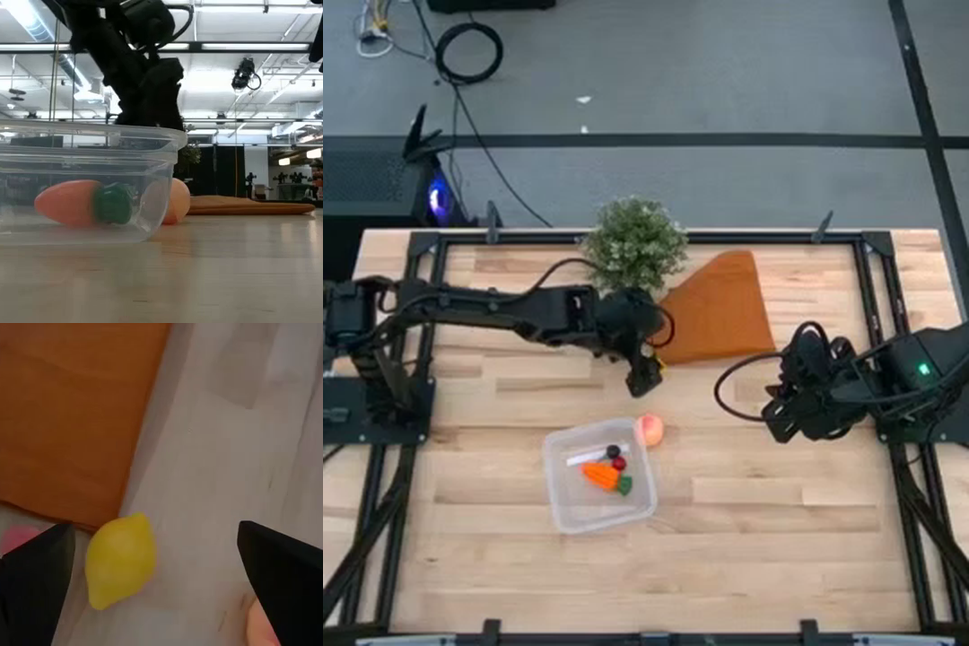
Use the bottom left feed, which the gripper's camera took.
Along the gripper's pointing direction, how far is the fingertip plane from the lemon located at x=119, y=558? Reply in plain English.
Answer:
Along where the gripper points, the separation between its tips and the lemon located at x=119, y=558 is 0.047 m.
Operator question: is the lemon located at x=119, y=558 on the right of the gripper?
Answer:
No.
